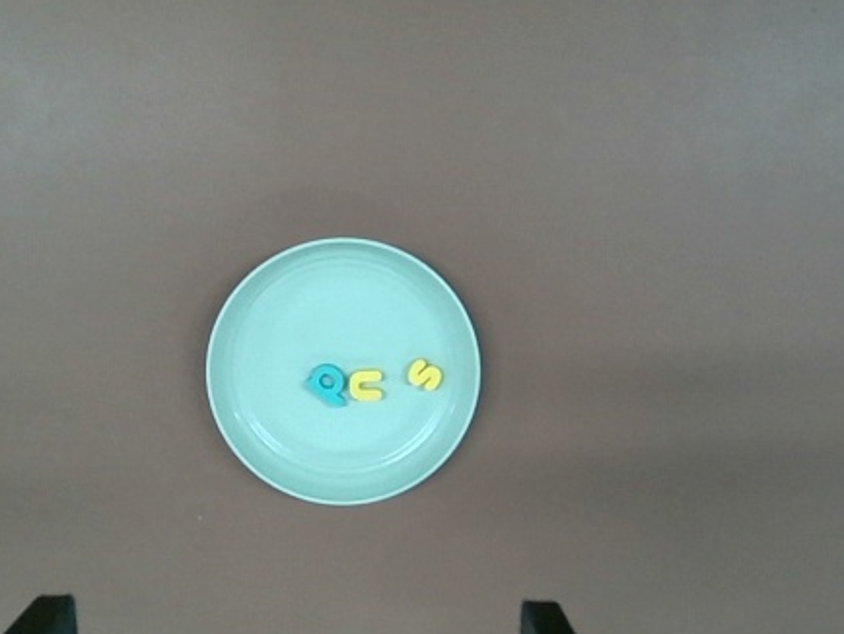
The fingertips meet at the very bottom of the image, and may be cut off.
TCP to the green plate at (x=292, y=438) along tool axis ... 0.406 meters.
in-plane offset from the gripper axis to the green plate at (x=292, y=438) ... 0.033 meters to the left and 0.060 meters down.
